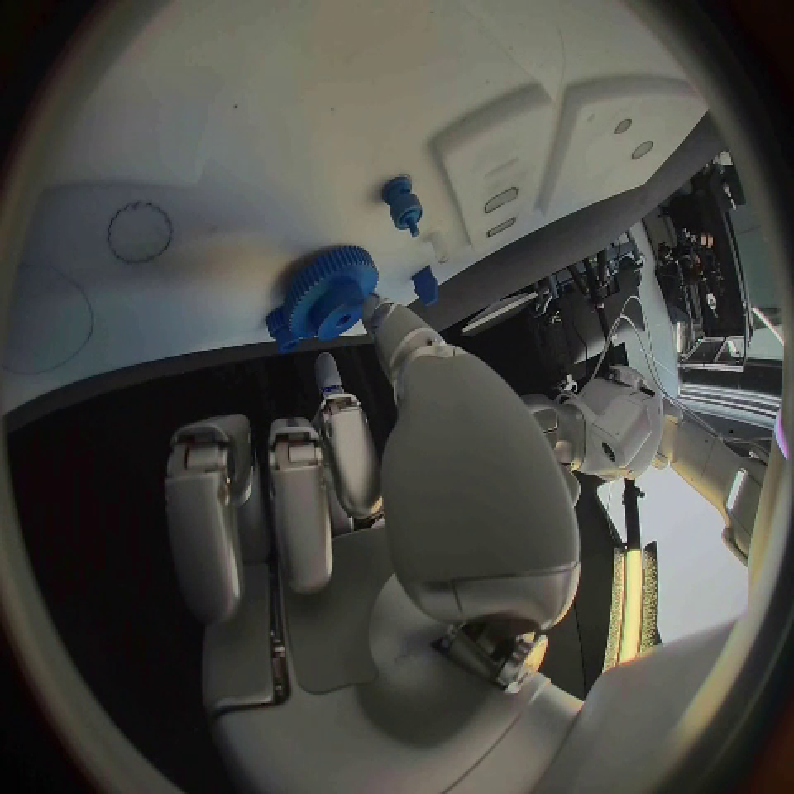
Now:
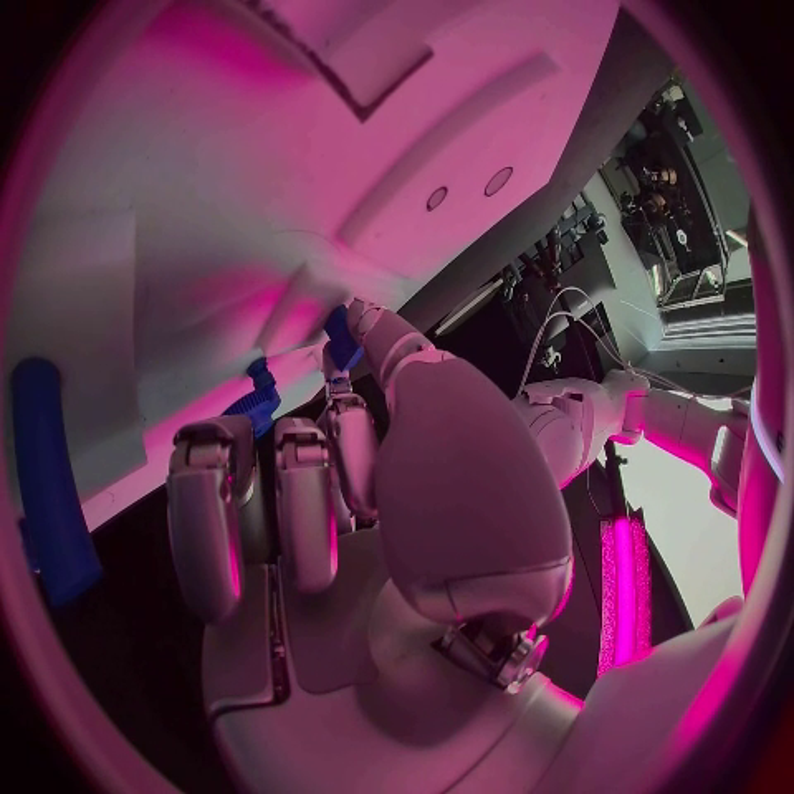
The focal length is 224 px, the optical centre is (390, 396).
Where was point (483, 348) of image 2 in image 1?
[502, 360]
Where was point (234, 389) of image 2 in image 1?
[350, 210]
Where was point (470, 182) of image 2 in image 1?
[636, 133]
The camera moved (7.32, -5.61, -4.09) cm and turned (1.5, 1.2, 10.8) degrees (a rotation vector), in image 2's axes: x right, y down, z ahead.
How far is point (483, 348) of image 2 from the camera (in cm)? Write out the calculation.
Match in image 1: (502, 360)
Lens distortion: too large to triangulate
Depth: about 253.2 cm
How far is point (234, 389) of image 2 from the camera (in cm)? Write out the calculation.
Match in image 1: (350, 210)
Lens distortion: too large to triangulate
Depth: about 12.8 cm
